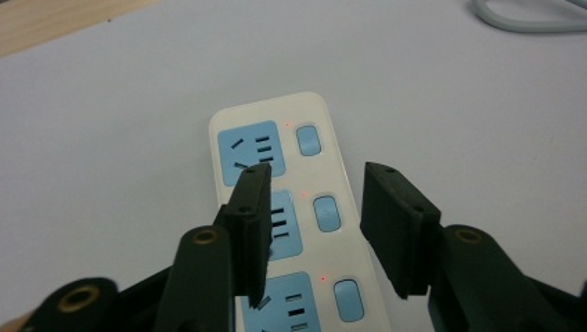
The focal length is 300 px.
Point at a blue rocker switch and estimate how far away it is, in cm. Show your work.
Pixel: (309, 140)
Edge pixels: (304, 125), (312, 155)
Size in pixels = sqrt((312 - 304)^2 + (155 - 125)^2) = 31 px
Physical size: about 1.8 cm
Depth = focal length * physical size / size in pixels = 300 * 1.8 / 31 = 17.4 cm
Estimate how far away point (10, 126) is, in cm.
21.7
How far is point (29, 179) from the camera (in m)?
0.202
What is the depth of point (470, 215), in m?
0.180
